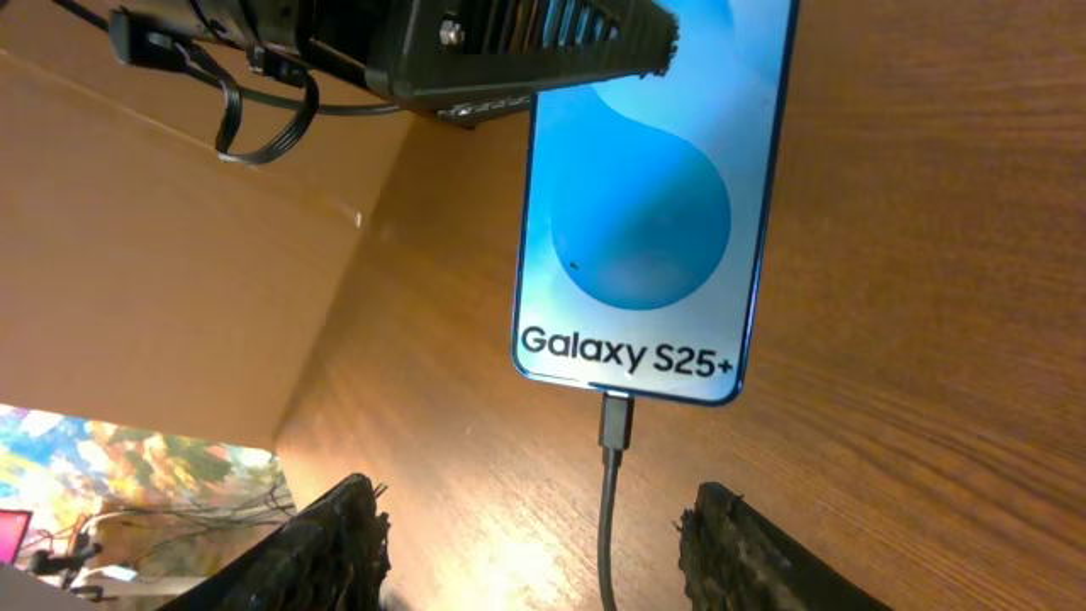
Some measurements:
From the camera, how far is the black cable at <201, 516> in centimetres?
About 218.2cm from the camera.
